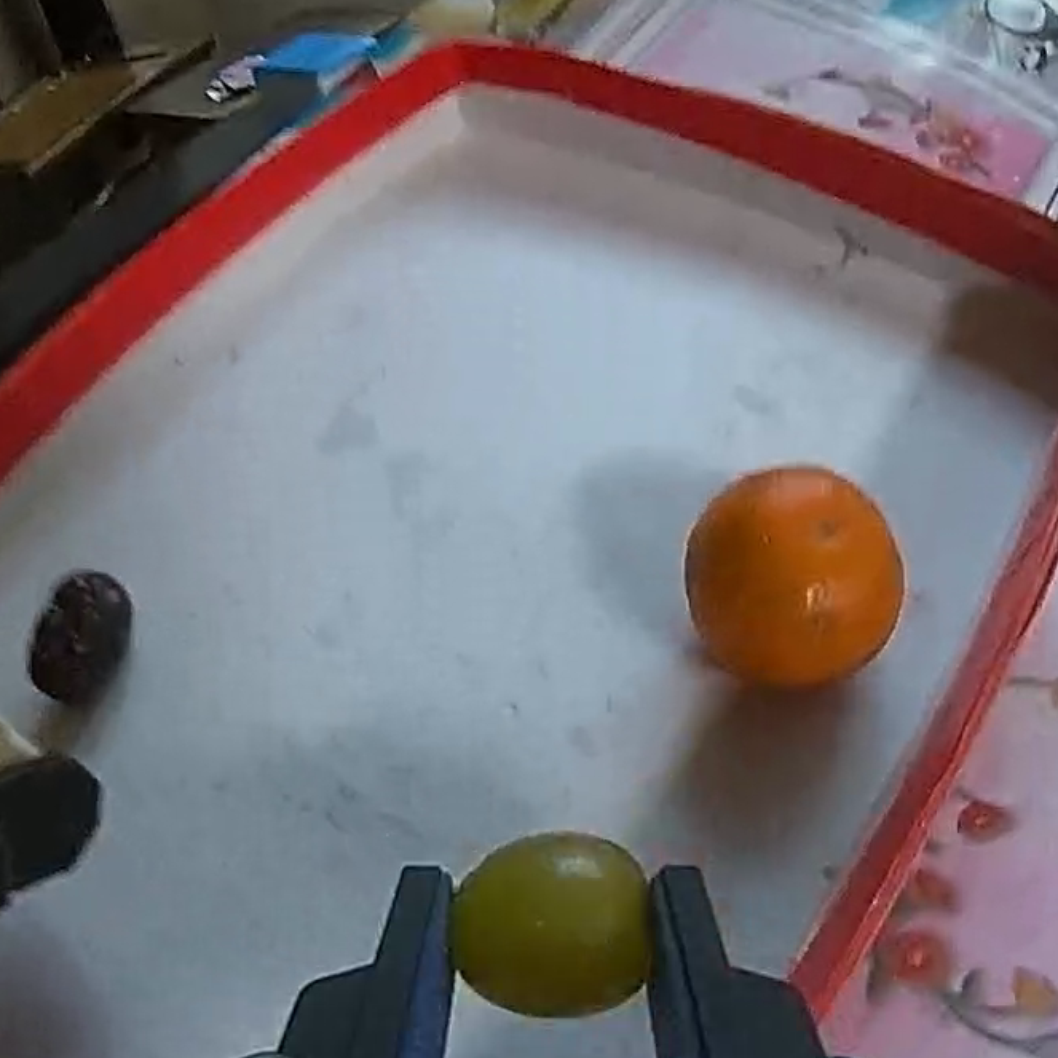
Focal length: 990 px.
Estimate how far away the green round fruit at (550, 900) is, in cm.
11.2
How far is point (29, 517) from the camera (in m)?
0.20
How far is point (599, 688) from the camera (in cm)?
16.3
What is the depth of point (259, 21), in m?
1.50
